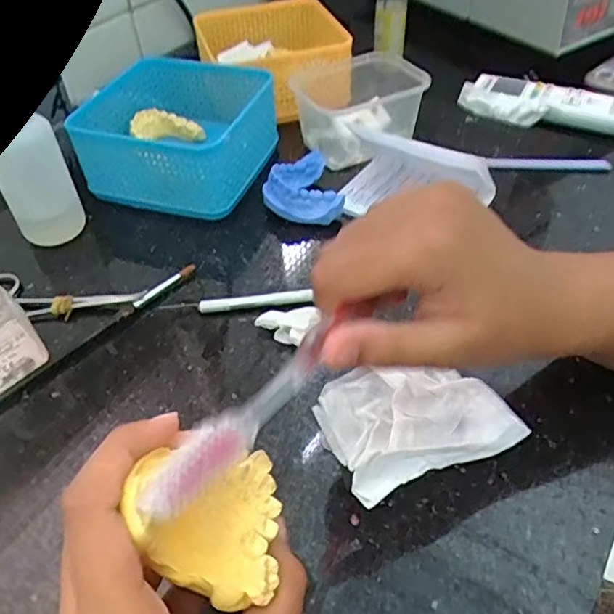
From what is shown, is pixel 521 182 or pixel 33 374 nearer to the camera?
pixel 33 374

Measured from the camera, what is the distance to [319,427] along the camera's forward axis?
31.2cm

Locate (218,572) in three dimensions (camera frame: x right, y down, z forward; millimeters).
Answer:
(-30, 89, 192)

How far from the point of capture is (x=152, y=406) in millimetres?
331

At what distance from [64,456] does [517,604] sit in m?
0.23

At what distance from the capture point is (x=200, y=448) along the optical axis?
0.17 m

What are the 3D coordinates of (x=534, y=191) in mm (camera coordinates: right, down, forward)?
(178, -91, 449)

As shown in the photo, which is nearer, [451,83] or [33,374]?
[33,374]

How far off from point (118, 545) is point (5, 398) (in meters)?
0.21

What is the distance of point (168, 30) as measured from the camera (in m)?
0.69

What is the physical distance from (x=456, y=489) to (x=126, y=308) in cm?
23.2

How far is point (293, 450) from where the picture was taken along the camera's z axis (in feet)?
1.00

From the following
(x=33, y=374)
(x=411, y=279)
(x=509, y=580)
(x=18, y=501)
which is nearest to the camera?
(x=411, y=279)

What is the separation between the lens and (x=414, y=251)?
0.21 metres

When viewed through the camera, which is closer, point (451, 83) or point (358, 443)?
point (358, 443)

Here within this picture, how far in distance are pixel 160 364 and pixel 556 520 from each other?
0.763 ft

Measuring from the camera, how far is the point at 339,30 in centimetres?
56.1

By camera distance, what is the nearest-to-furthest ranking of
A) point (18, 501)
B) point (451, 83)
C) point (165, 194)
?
point (18, 501) → point (165, 194) → point (451, 83)

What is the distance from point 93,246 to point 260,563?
315 mm

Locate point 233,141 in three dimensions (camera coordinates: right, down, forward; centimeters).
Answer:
(-5.6, -12.5, 43.4)

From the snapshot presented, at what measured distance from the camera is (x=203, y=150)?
15.98 inches

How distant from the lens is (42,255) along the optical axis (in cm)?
43.5

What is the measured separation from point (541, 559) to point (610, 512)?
44 mm
